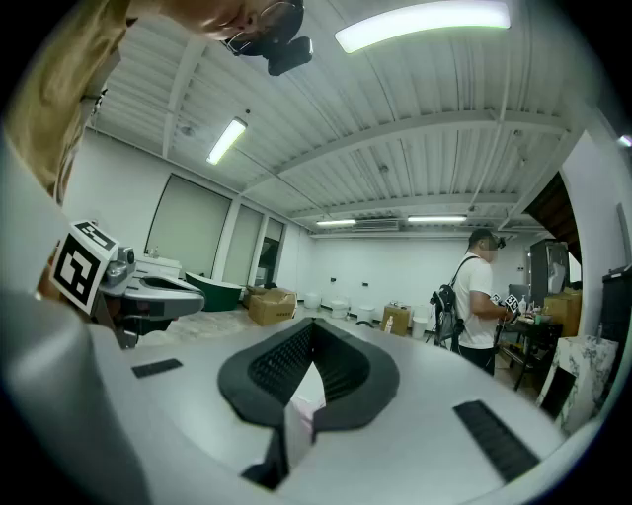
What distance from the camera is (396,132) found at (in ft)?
3.957

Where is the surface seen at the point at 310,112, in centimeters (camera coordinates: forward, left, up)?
(135.2, 6.5, 154.7)

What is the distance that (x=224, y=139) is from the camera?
141.5 centimetres

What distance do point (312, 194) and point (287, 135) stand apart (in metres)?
1.587

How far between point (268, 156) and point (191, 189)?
6.768 feet

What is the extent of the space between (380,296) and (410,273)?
1.022 metres

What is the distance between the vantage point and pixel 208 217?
9.902 feet

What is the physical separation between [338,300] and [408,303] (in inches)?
75.43

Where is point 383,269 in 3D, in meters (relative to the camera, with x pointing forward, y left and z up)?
(3.997, -1.921, -0.622)

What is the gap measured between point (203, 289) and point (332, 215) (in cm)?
341.4

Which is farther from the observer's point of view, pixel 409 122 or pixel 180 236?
pixel 180 236

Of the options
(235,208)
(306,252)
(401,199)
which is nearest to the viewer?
(401,199)

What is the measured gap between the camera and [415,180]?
2.089 metres

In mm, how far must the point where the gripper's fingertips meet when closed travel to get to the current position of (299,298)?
5331

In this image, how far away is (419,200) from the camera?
239.8 cm

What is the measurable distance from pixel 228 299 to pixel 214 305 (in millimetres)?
316

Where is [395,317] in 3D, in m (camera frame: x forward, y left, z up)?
(2.928, -1.777, -1.554)

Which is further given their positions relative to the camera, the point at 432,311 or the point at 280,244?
the point at 280,244

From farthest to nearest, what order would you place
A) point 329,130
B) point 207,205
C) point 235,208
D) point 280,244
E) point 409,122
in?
point 280,244 → point 235,208 → point 207,205 → point 329,130 → point 409,122

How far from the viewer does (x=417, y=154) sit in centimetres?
157.7

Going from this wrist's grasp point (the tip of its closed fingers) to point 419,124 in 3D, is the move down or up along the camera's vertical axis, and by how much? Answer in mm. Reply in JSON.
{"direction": "up", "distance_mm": 1289}

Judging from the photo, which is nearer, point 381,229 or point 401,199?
point 401,199

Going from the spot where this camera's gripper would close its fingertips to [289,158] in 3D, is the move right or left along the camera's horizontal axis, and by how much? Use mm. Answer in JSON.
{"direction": "left", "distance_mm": 421}

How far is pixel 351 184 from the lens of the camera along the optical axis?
2632 mm

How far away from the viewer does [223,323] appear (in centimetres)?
217.9

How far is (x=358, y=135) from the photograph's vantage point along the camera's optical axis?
147.6 cm

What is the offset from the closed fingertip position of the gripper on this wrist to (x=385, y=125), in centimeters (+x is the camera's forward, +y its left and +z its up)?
(117.7, -77.7, 141.3)
